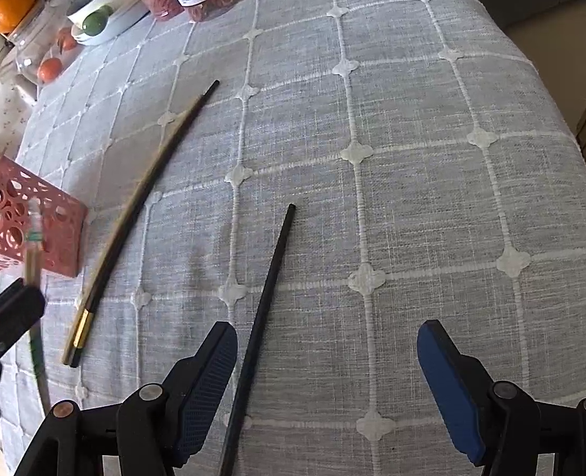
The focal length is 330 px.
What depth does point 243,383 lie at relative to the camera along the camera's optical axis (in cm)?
15.5

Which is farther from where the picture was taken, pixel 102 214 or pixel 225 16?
pixel 225 16

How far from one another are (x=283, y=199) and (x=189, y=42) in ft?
0.69

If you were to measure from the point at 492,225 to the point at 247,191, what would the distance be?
0.445 feet

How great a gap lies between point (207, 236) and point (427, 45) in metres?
0.19

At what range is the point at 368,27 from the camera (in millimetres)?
202

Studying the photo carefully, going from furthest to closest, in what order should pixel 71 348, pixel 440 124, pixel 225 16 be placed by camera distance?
pixel 225 16
pixel 71 348
pixel 440 124

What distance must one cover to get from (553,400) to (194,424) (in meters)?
0.15

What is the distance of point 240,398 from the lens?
0.504ft

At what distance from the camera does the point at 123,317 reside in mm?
198

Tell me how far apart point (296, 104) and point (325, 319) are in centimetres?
13.4

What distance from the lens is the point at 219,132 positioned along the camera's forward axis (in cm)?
21.5

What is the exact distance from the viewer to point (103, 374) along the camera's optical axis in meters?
0.19

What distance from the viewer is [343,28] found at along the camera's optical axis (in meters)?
0.21

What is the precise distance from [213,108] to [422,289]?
0.616 ft

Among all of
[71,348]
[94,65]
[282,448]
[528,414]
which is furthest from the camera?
[94,65]

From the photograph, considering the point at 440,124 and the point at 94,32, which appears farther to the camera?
the point at 94,32

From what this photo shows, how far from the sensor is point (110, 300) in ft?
0.68

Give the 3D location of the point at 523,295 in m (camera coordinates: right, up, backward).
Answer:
(0.105, -0.026, -0.122)

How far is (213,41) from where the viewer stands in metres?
0.25

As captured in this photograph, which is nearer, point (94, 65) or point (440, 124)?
point (440, 124)

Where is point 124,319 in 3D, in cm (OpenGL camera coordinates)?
(-11.5, -5.3, -19.7)

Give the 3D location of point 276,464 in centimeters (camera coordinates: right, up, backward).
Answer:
(-1.2, -11.4, -13.9)
